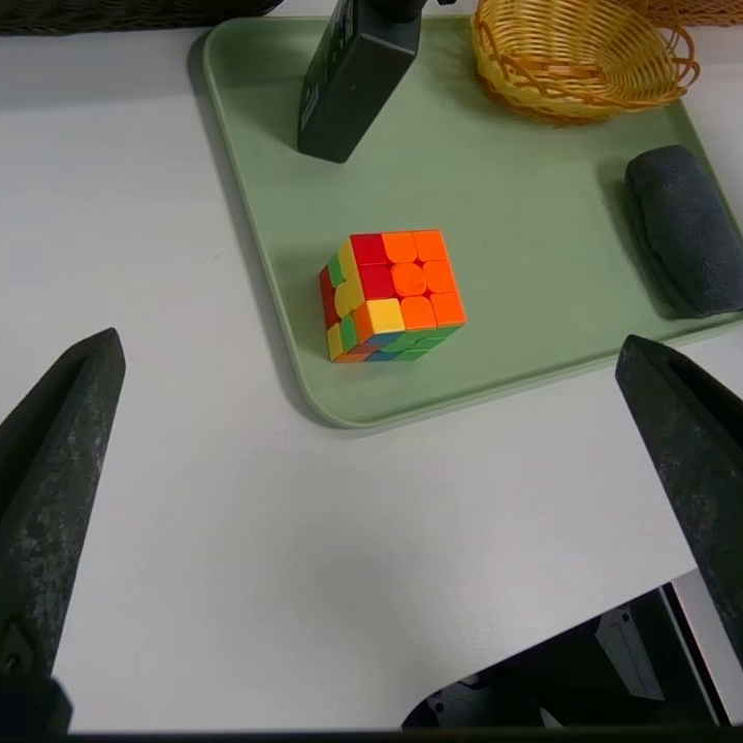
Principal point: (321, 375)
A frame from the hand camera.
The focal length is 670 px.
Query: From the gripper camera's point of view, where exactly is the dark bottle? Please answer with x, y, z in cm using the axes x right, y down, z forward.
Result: (2.0, -15.8, 33.5)
